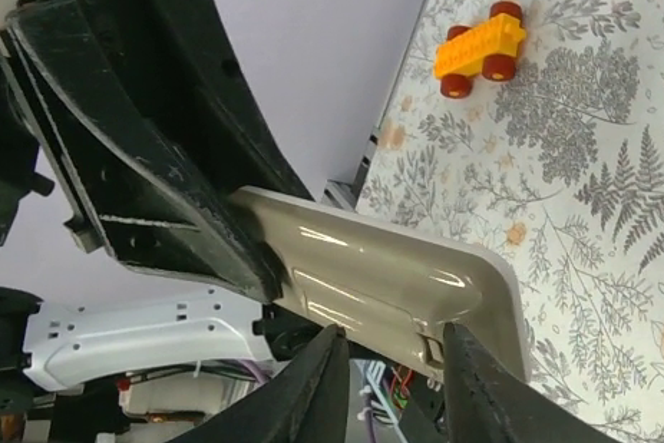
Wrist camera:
(1) Horizontal alignment with the orange toy car requires moving which way, left or right? Tell me briefly.
Solution: The orange toy car lies to the gripper's right.
(2) Along the approach axis only, how far from the fingertips to the orange toy car? Tell me briefly.
Solution: The gripper's remaining advance to be level with the orange toy car is 15.4 inches.
